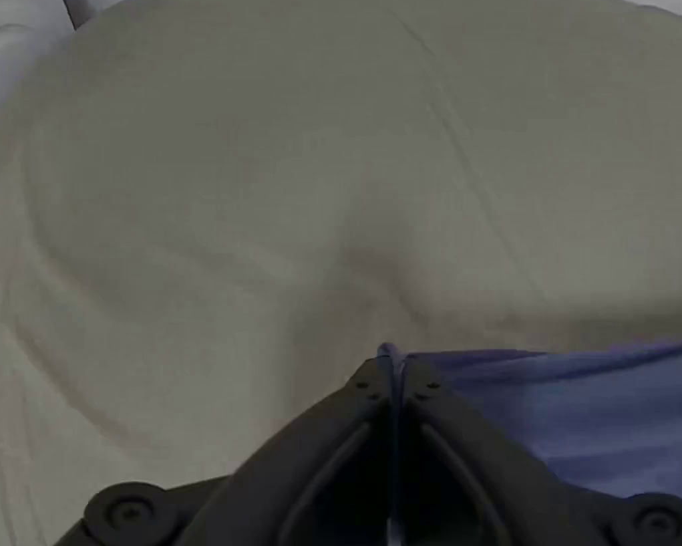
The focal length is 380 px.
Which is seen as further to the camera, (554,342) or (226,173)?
(226,173)

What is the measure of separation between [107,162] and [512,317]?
393 mm

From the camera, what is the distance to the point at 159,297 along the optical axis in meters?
0.253

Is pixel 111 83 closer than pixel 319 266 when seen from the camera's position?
No

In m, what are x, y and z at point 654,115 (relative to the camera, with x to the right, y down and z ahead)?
(0.348, -0.164, 0.296)

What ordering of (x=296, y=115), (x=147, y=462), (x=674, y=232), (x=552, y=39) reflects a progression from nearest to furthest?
(x=147, y=462), (x=674, y=232), (x=296, y=115), (x=552, y=39)

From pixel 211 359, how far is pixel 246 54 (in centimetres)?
38.4

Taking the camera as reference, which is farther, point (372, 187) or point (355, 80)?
point (355, 80)

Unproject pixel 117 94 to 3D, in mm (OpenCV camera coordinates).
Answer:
(-306, -218, 414)

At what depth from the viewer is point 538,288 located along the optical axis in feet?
0.734

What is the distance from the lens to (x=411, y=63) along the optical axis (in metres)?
0.374

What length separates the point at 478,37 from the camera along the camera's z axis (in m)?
0.404

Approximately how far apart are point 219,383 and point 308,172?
0.174 m

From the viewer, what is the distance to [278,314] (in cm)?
23.8

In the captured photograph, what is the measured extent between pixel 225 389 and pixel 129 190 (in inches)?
8.23

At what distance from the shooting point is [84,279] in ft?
0.877

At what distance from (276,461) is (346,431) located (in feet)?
0.059

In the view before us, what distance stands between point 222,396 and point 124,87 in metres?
0.433

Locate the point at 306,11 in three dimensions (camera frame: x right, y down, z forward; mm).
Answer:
(-68, -399, 492)

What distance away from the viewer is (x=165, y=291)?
0.255m

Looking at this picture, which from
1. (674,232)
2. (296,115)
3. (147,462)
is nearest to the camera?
(147,462)

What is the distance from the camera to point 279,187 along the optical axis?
292 millimetres

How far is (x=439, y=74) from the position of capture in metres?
0.358
